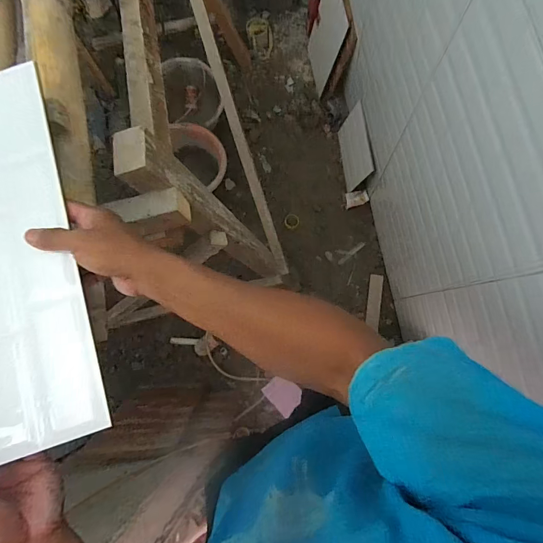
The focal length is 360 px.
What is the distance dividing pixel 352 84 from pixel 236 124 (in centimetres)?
51.3

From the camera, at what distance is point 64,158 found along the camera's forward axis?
0.452 m

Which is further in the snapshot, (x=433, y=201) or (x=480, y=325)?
(x=433, y=201)

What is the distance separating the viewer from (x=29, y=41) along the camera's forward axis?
0.502 m

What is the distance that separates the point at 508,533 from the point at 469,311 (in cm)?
61.3

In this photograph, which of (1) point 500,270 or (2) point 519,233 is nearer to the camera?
(2) point 519,233

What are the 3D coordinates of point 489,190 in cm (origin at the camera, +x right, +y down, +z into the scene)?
(34.7, -12.9, 53.2)

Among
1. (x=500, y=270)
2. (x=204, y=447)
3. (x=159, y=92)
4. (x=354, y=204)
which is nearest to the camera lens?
(x=500, y=270)

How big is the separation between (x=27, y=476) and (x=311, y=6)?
61.48 inches

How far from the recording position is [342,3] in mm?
1064

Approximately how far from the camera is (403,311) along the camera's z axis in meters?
1.166

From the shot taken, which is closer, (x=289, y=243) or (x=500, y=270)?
(x=500, y=270)

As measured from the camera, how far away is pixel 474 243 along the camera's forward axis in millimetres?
619

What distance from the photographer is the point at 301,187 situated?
1376 mm

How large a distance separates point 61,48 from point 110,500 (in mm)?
828

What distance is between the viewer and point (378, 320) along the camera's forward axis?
1.299m

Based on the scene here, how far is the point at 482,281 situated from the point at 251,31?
1.360m

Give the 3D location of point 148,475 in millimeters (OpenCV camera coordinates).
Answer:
(-279, 470, 916)

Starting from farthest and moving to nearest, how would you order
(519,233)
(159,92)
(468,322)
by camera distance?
(468,322), (159,92), (519,233)

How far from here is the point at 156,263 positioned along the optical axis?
34.9cm

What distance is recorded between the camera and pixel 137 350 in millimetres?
1299

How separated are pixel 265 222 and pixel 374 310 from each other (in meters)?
0.551

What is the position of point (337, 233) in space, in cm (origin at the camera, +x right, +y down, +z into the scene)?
(26.0, -15.2, 136.5)
